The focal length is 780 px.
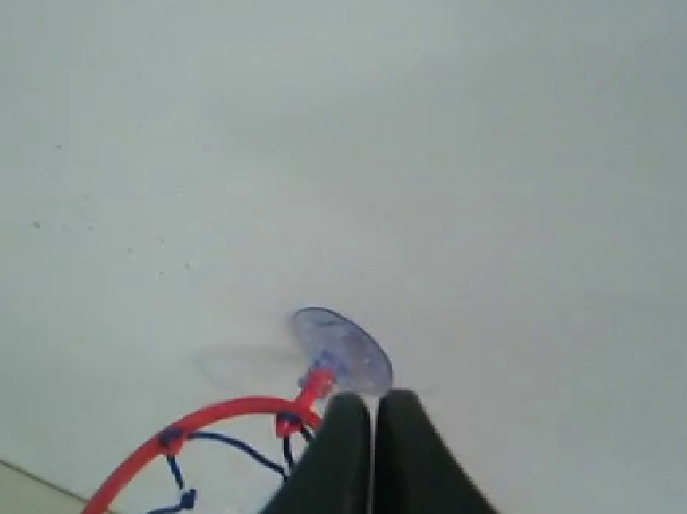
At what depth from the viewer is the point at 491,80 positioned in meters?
0.160

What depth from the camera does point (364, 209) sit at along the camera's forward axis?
21.0cm

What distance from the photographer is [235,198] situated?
9.46 inches

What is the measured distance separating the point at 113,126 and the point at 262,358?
0.100m

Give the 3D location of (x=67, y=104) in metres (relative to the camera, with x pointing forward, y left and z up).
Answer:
(0.260, 0.090, 0.050)

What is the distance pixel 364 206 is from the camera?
0.686ft

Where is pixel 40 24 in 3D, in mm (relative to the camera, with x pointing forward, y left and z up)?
(241, 91, 70)

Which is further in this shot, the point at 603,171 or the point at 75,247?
the point at 75,247

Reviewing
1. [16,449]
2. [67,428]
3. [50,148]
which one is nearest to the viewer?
[50,148]

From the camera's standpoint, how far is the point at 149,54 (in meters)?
0.221

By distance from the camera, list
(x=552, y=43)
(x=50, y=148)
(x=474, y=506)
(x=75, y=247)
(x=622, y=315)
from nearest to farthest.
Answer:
(x=474, y=506) < (x=552, y=43) < (x=622, y=315) < (x=50, y=148) < (x=75, y=247)

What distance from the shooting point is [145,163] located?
255 mm

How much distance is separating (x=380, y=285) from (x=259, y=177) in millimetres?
47

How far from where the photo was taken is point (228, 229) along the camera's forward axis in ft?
0.831

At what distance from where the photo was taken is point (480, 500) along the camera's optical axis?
0.085 metres

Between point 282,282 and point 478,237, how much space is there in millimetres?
83

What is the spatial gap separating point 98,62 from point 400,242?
0.107m

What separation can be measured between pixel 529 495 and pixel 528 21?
0.161 m

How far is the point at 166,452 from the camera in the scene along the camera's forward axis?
0.266 metres

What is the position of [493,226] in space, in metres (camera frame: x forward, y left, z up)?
(0.186, -0.036, 0.007)

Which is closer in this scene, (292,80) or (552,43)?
(552,43)

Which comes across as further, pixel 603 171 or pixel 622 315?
pixel 622 315

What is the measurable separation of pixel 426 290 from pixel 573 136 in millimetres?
72
